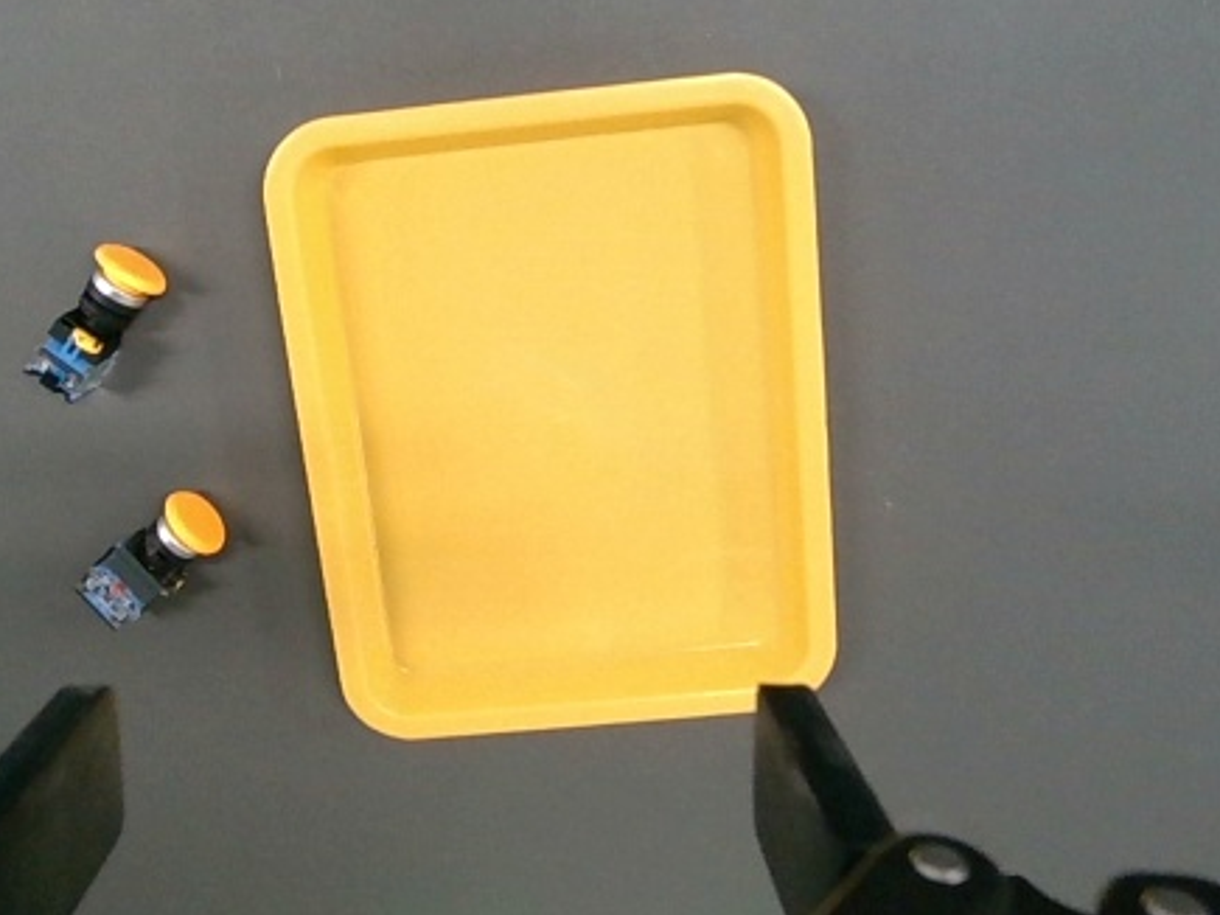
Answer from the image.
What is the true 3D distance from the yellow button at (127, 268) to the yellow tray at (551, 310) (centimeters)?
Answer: Roughly 21.5 cm
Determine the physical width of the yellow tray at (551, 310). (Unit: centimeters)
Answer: Roughly 26.8 cm
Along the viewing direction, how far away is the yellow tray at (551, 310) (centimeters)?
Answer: Roughly 56.4 cm
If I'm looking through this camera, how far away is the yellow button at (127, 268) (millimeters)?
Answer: Roughly 544 mm
